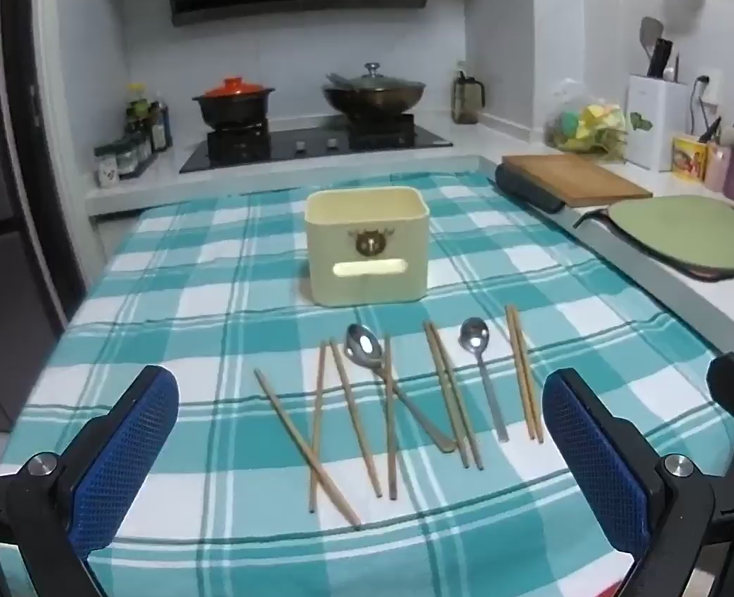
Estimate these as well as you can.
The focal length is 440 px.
Prompt: Find out if the spot at pixel [255, 168] is farther than 50 centimetres from the camera
Response: yes

Prompt: Which one is more distant from the lens: the spot at pixel [577, 214] or the spot at pixel [386, 316]?
Response: spot at pixel [577, 214]

Prompt: Quick one: depth of the spot at pixel [417, 249]? Use centimeters. Leave out the unit.
Response: 55.4

Prompt: i need the depth for the spot at pixel [94, 204]
Use centimeters. Leave out the unit.
Response: 90.5

